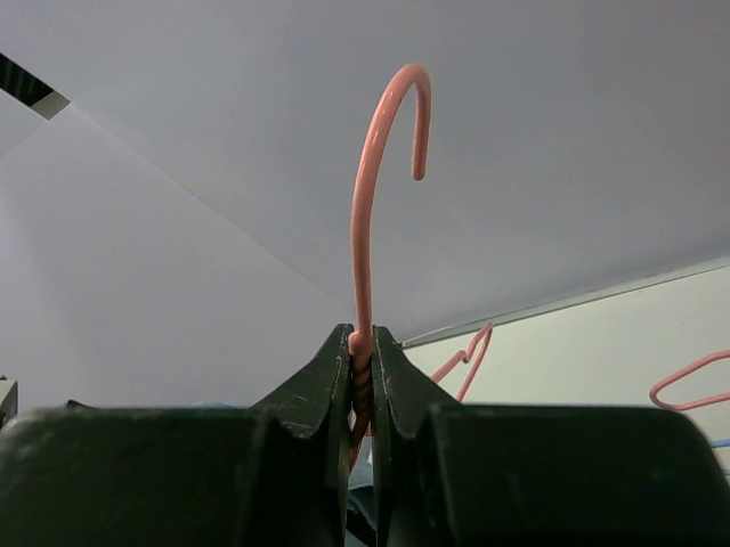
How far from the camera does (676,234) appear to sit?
72.4 centimetres

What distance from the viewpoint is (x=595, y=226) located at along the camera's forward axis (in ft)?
2.49

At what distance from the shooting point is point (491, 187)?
2.503 ft

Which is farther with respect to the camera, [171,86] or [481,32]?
[171,86]

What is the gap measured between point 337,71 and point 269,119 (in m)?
0.17

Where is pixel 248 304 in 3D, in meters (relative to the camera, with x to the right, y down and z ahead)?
(-0.262, 0.075, 1.027)

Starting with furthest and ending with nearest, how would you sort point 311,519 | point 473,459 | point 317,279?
1. point 317,279
2. point 311,519
3. point 473,459

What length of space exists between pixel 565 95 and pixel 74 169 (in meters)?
0.89

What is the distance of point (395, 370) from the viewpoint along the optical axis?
10.0cm

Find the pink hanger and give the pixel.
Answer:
(363,228)

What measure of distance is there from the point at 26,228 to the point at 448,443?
3.218ft

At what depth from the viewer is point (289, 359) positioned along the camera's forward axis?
3.431ft

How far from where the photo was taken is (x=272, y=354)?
1.02m

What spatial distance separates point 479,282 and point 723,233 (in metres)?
0.42

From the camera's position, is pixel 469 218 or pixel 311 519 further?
pixel 469 218

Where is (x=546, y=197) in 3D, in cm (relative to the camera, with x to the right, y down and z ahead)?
(30.6, -12.4, 74.4)

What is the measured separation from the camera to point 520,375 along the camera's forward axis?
86.3 cm

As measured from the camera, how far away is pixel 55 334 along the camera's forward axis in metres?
0.78
